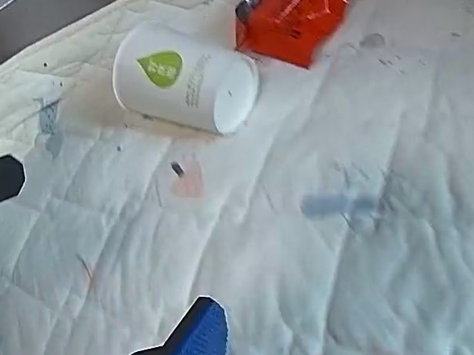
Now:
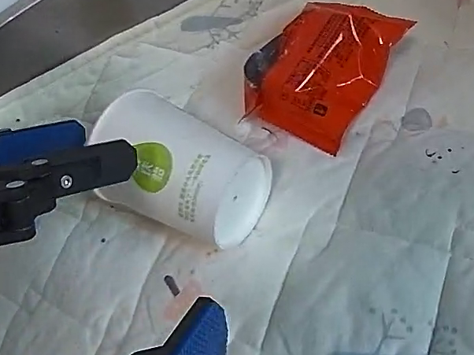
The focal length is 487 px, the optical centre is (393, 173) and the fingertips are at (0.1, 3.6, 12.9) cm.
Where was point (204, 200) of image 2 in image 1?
[206, 89]
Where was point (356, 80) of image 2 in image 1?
[323, 14]
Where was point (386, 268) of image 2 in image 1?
[348, 139]
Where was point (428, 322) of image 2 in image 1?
[381, 172]
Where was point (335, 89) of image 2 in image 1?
[307, 20]
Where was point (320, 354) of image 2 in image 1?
[295, 200]
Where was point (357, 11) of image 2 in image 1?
out of view
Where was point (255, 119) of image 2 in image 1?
[245, 50]
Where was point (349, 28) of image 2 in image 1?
out of view
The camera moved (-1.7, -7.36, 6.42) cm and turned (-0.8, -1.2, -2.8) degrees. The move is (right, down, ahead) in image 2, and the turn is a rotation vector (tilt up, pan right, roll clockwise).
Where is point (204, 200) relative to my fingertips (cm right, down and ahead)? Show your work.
Same point in image 1: (206, 89)
Lens distortion: too large to triangulate
Depth ≈ 21.1 cm
Right of the camera ≈ -8.7 cm
Down from the camera ≈ 1.2 cm
Offset = (right, down, depth) - fingertips = (-8.7, 1.2, 21.1) - (0.1, 3.6, 12.9) = (-8.8, -2.4, 8.2) cm
Would the fingertips close on that exact spot? no
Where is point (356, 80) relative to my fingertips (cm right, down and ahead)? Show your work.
Same point in image 1: (323, 14)
Lens distortion: too large to triangulate
Depth ≈ 29.2 cm
Right of the camera = (x - centre x) * depth / focal length = (356 - 393) * 29.2 / 487 = -2.2 cm
Down from the camera = (y - centre y) * depth / focal length = (80 - 173) * 29.2 / 487 = -5.6 cm
Offset = (right, down, depth) - fingertips = (-2.2, -5.6, 29.2) - (0.1, 3.6, 12.9) = (-2.3, -9.2, 16.3) cm
Would the fingertips close on that exact spot? no
